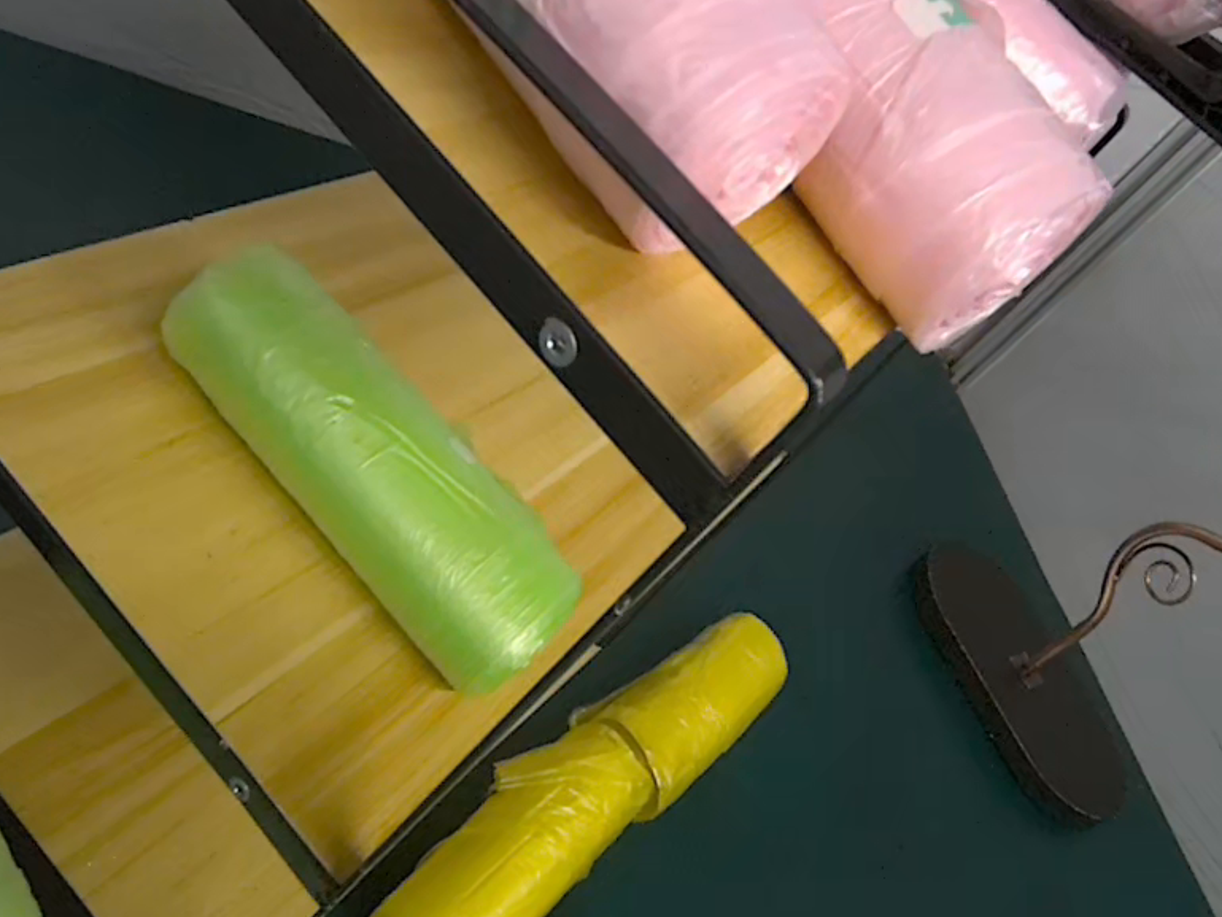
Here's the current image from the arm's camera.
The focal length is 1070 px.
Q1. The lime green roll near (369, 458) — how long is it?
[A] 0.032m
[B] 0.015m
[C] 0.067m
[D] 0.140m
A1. [D] 0.140m

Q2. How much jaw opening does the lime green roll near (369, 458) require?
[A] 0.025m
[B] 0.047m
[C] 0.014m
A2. [B] 0.047m

